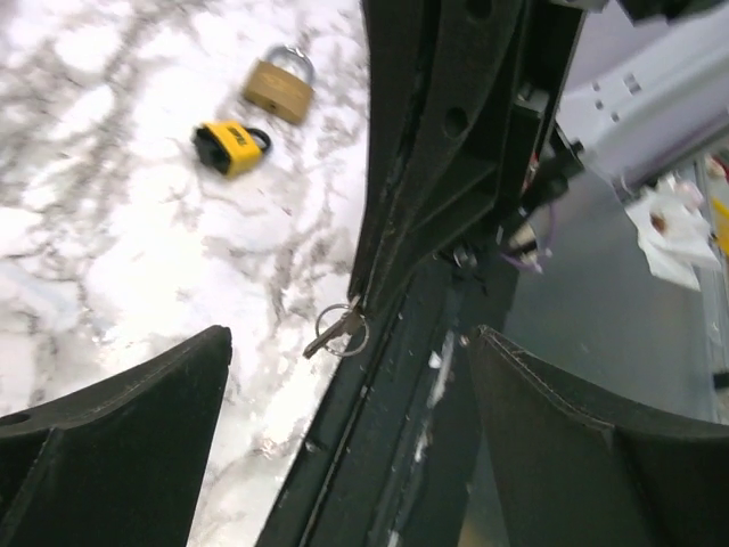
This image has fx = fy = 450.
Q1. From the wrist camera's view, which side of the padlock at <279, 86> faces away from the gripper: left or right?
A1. Left

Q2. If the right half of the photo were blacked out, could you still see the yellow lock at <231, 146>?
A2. Yes

